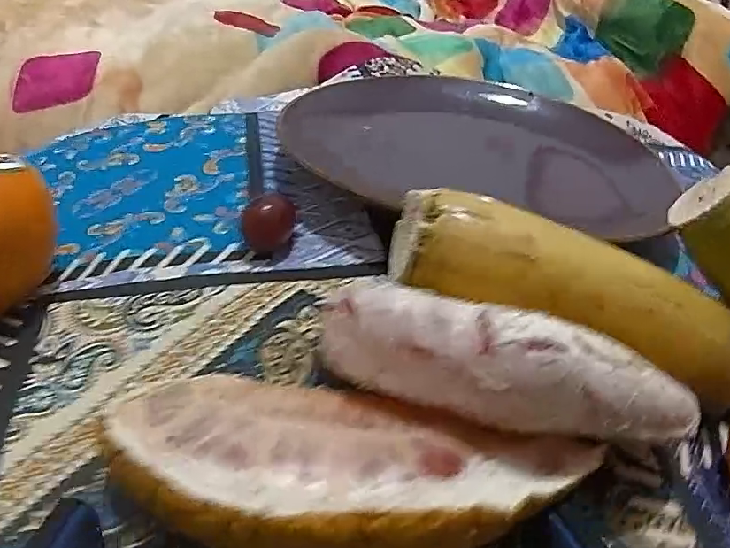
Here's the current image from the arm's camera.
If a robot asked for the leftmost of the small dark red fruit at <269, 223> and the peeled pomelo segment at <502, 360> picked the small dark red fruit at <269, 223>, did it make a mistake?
no

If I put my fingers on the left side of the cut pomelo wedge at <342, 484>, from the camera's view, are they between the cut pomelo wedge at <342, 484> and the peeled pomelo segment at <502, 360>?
no

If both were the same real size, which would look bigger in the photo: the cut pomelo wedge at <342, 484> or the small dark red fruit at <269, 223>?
the cut pomelo wedge

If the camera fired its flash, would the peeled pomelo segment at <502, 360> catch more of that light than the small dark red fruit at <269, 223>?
yes

